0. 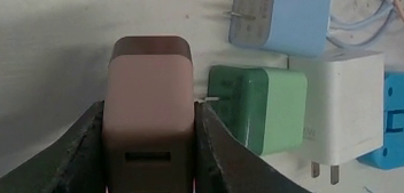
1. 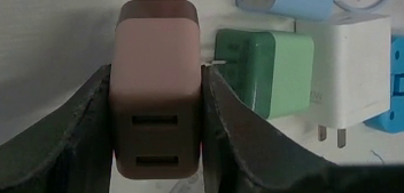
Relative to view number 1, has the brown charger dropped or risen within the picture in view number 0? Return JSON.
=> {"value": "dropped"}
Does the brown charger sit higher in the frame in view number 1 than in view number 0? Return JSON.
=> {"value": "yes"}
